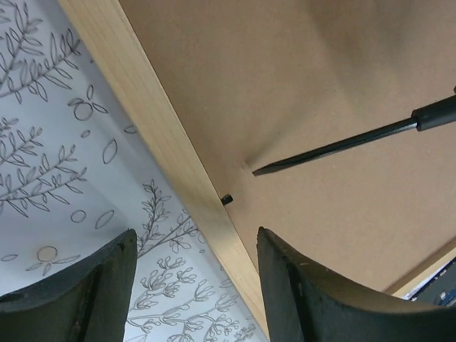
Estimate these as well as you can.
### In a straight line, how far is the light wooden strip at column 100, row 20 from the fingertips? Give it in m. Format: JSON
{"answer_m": 0.095}

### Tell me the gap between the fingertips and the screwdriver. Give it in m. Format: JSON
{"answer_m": 0.108}

